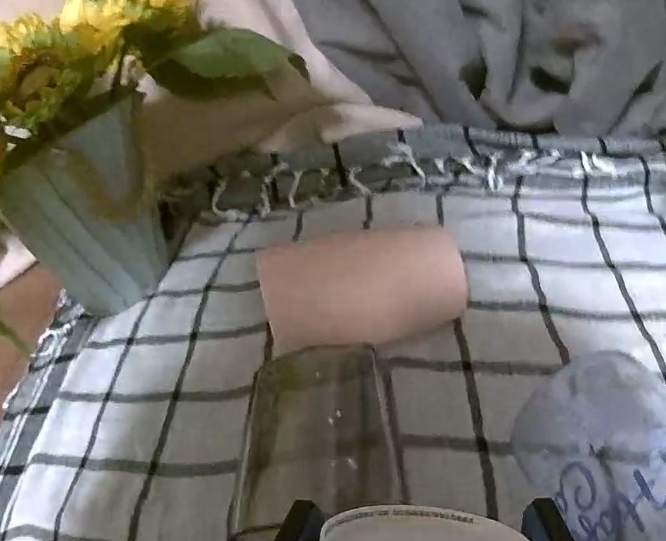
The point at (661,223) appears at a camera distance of 13 inches.
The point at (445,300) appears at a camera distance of 10 inches.
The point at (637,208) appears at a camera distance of 14 inches.
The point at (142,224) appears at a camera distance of 15 inches.
